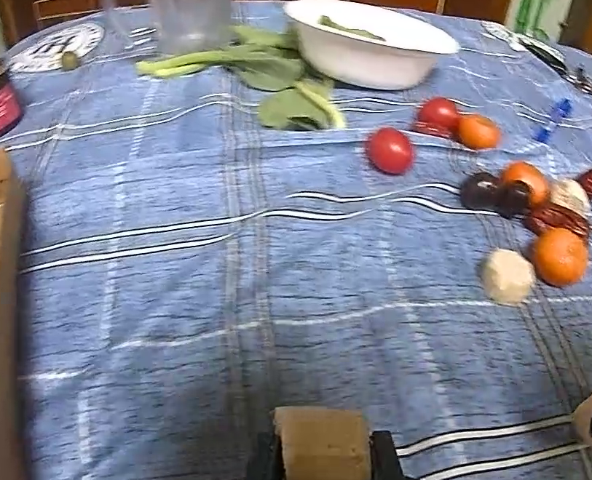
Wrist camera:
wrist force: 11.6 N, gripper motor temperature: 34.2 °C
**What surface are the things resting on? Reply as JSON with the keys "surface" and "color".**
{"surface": "cloth", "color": "blue with white lines"}

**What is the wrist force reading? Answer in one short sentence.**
The wrist force reading is 11.6 N.

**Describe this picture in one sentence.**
Small round red, orange, dark and pale items lie on a blue cloth with white lines, with a white bowl and some green leaves toward the back.

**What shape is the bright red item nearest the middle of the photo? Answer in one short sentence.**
It is round, like a ball.

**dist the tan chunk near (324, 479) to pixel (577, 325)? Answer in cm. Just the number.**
18.8

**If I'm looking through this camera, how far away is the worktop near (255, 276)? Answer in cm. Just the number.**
21.4

